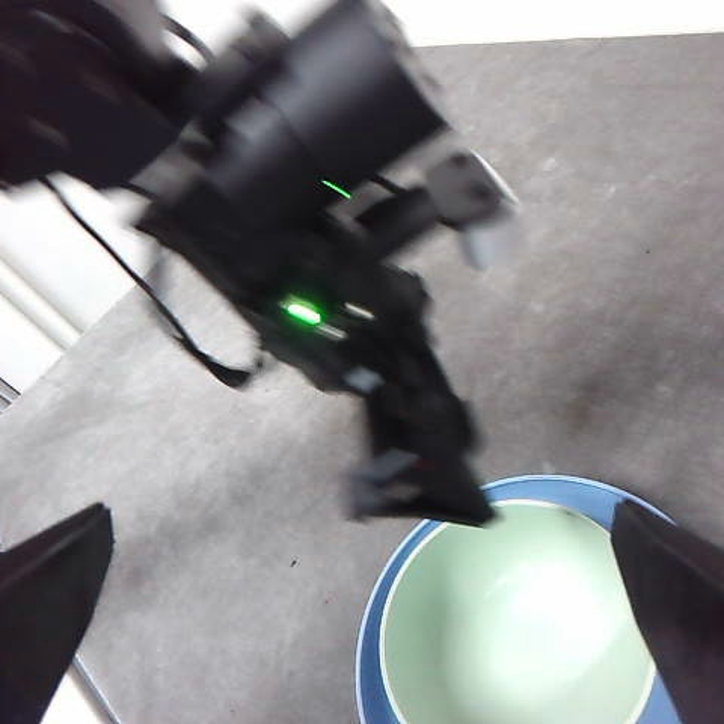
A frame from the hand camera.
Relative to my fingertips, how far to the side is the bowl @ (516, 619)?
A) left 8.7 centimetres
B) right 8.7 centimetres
B) right 8.7 centimetres
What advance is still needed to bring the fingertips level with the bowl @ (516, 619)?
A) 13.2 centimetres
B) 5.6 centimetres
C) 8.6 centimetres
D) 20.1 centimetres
D) 20.1 centimetres
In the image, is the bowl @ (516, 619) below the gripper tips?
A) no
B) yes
B) yes
